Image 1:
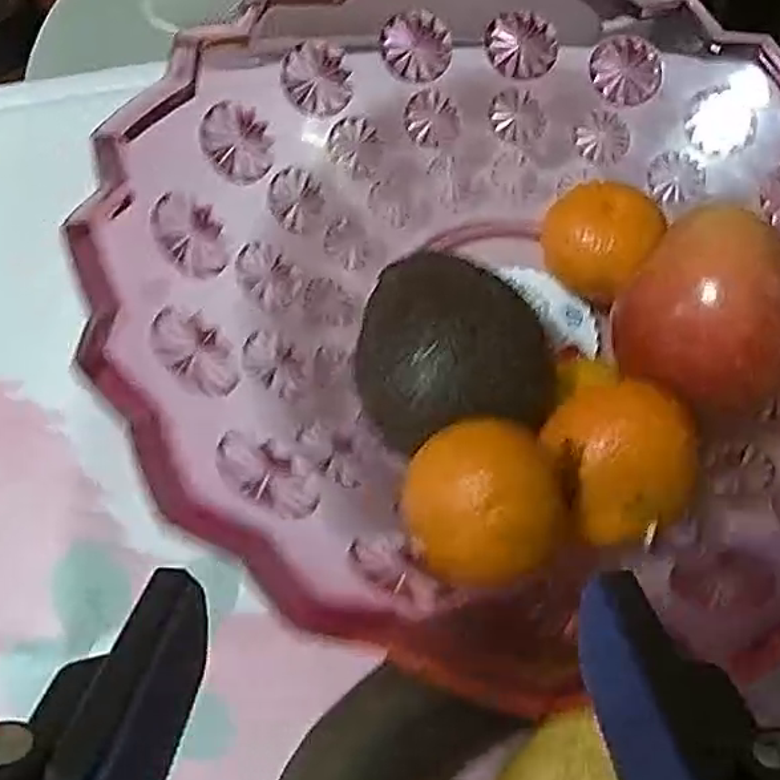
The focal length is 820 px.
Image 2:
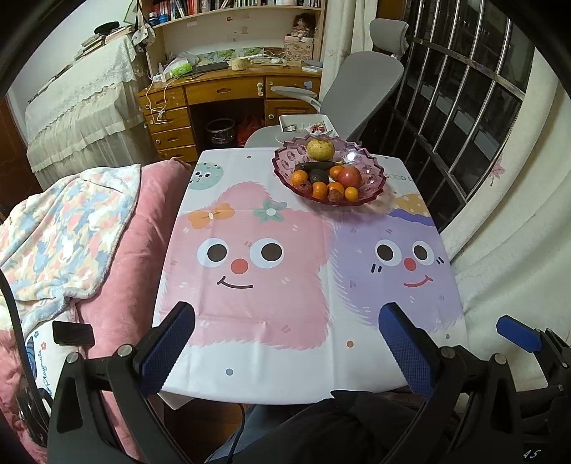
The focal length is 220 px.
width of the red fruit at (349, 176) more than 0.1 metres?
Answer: No
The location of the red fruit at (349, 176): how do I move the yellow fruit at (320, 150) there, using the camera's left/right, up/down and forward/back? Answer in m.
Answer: 0.058 metres to the right, 0.081 metres down and 0.047 metres back
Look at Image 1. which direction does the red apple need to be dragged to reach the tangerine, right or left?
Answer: Left
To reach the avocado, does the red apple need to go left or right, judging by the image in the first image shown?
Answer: Left
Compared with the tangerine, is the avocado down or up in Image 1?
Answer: Up
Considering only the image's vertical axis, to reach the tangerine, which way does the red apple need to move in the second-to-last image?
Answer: Down
